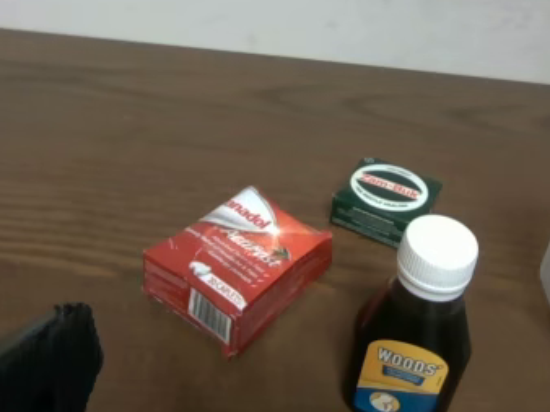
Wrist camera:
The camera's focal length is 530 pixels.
Q: Suppose you stand behind the camera facing the same way. Which shoulder, right or left, is the white cap at x=438, y=249 closer to?
A: right
Q: If the picture were flipped upside down, would the white cap at x=438, y=249 be above the dark bottle at x=409, y=357?
A: no
Q: In OpenGL-style texture coordinates with v = 0 at the bottom of the image, which has the greater v, the white cap at x=438, y=249 or the dark bottle at x=409, y=357?
A: the white cap
